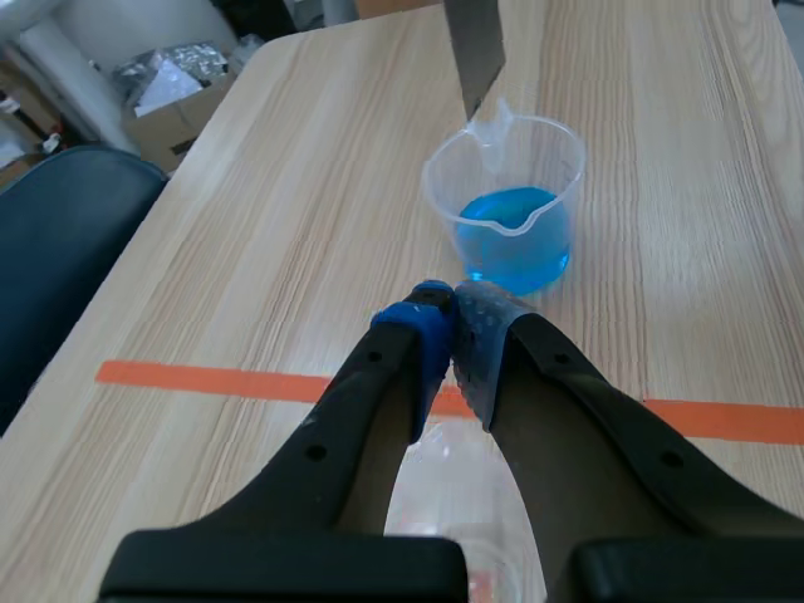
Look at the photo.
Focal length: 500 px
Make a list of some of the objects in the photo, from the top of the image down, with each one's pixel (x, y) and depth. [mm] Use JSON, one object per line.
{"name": "clear plastic bag", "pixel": [249, 44], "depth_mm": 2240}
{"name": "cardboard box", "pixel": [20, 130], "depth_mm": 1850}
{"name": "cardboard box", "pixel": [163, 136], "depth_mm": 2089}
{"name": "clear plastic cup", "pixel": [504, 190], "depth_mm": 348}
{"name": "dark blue chair", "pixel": [67, 221], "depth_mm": 513}
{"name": "blue liquid", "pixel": [528, 261], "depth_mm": 295}
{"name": "orange tape strip", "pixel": [758, 423], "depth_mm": 251}
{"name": "clear plastic cup", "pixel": [455, 483], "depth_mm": 276}

